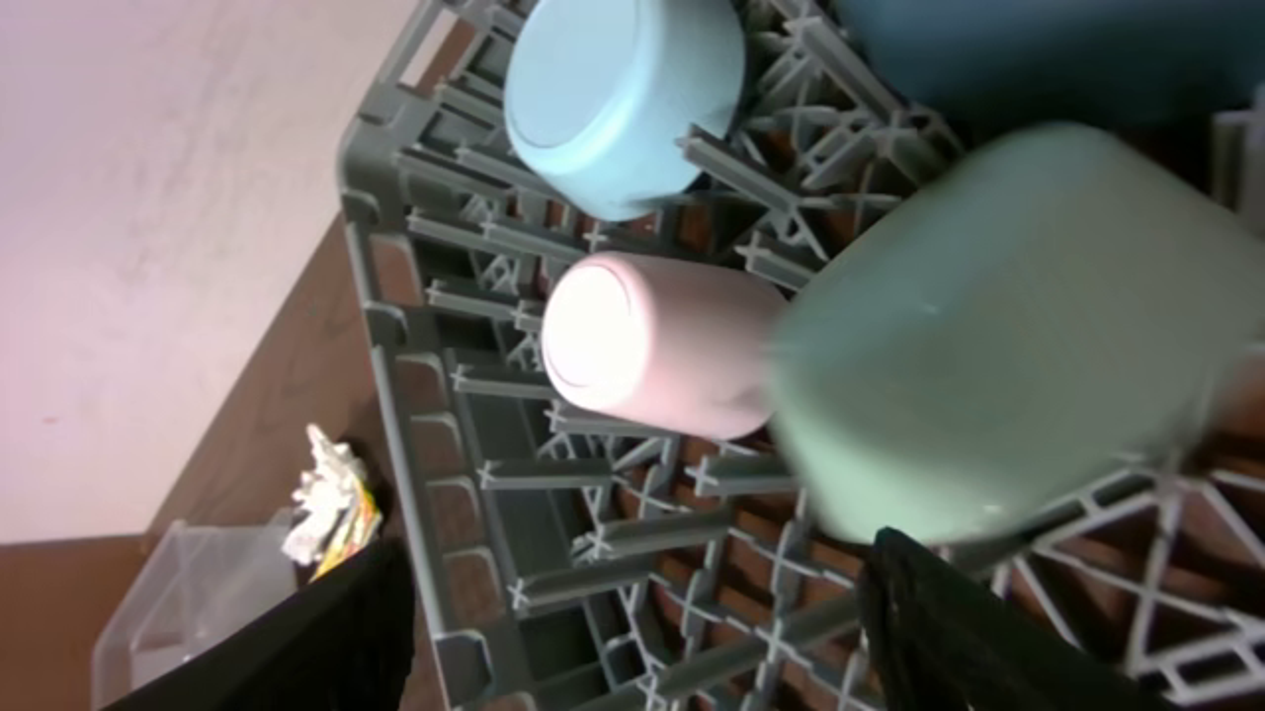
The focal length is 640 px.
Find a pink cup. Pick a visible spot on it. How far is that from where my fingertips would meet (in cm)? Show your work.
Where the fingertips would meet: pixel (625, 588), depth ≈ 9.5 cm
Pink cup: pixel (657, 322), depth ≈ 21.6 cm
Forward = object depth − fingertip depth = 21.6 − 9.5 = 12.1 cm
Right of the fingertips ≈ 1.0 cm
Down from the fingertips ≈ -4.5 cm
Straight-line distance = √(forward² + right² + down²) = √(12.1² + 1.0² + (-4.5)²) = 12.9 cm
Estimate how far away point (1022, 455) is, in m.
0.142
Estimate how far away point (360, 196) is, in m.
0.423
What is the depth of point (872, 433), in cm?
15.8
